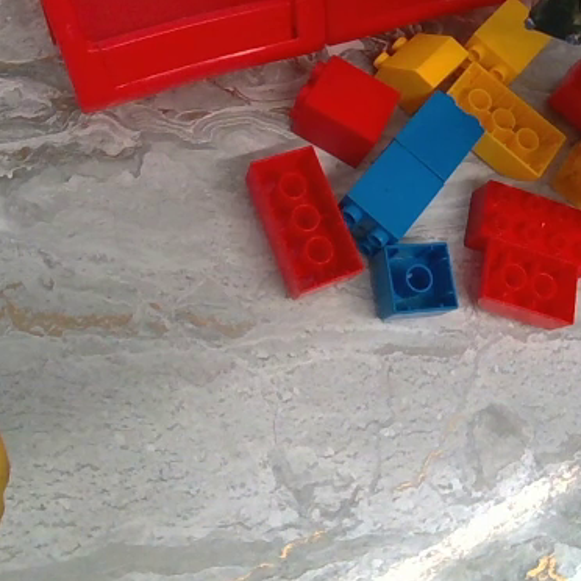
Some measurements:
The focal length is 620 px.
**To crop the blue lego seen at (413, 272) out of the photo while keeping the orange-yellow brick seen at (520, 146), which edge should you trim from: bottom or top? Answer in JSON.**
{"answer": "bottom"}

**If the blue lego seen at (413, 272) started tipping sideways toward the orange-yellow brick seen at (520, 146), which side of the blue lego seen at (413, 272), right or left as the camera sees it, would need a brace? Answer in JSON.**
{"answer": "right"}

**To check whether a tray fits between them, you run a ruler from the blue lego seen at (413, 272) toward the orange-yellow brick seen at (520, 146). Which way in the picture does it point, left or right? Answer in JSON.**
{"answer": "right"}

